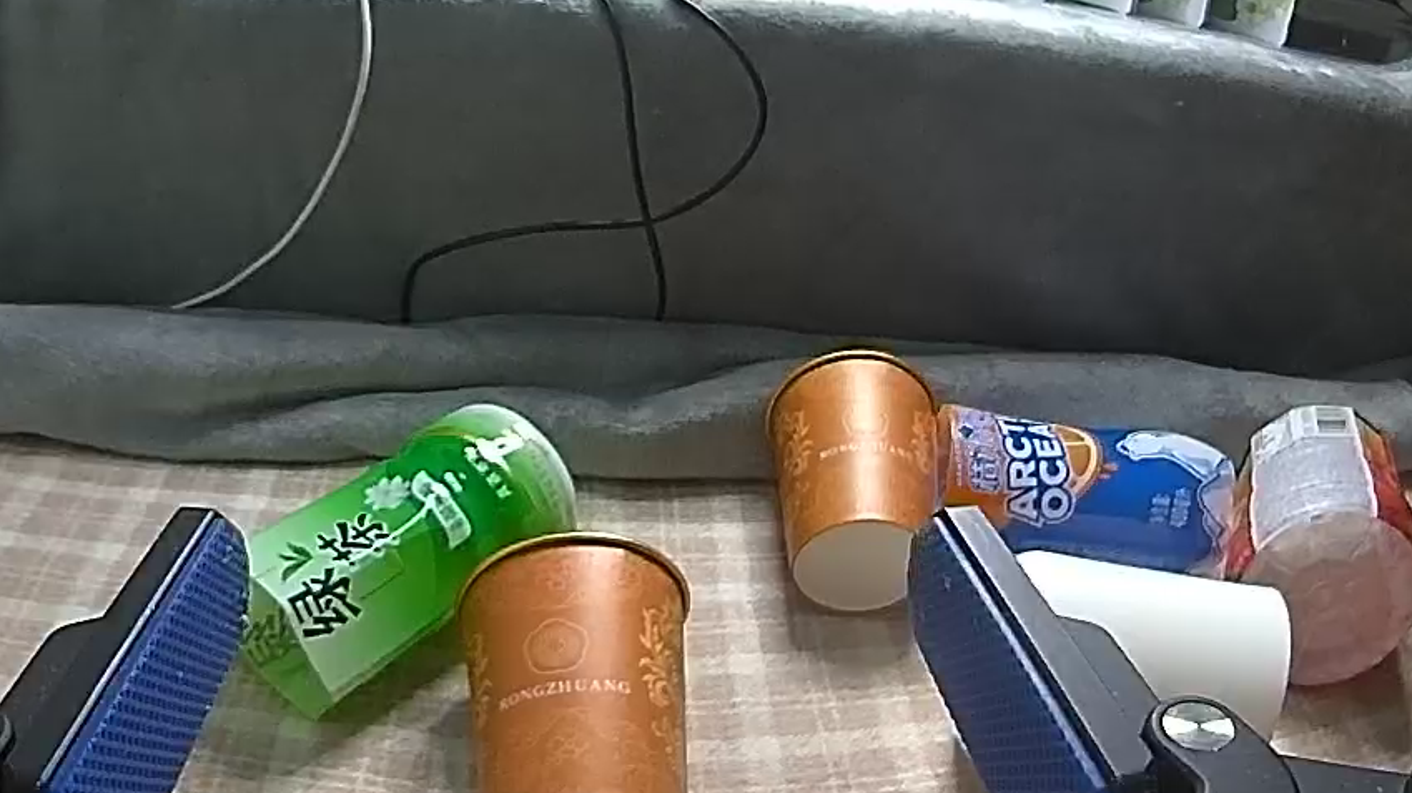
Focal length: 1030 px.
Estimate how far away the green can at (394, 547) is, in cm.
32.8
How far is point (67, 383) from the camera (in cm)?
40.2
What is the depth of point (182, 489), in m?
0.397
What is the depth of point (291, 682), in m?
0.288
